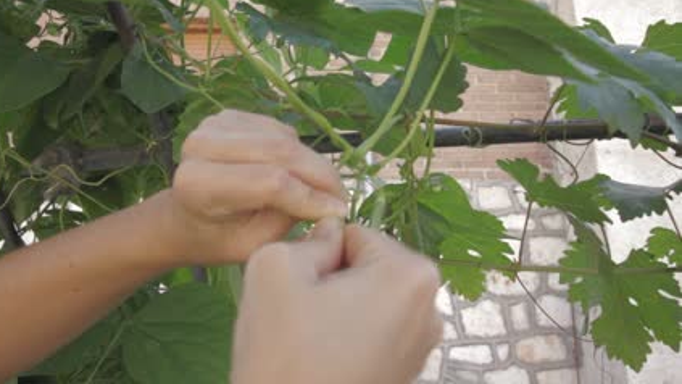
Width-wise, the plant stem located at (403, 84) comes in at 0.006 m.
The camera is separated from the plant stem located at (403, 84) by 0.893 m.
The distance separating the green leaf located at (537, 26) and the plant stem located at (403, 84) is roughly 0.113 m.
